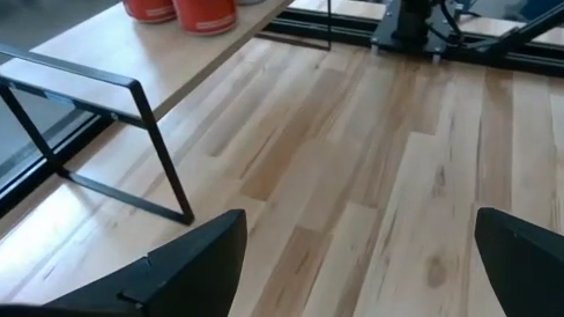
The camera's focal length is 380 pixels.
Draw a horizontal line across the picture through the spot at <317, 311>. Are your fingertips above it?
Yes.

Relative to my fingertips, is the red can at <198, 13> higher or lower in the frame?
The red can at <198, 13> is higher in the frame.

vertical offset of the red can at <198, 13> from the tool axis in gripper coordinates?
You'd move 6.8 centimeters up.

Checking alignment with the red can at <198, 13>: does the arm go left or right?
Looks like left.

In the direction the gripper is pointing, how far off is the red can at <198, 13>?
Looks like 31.5 centimeters.

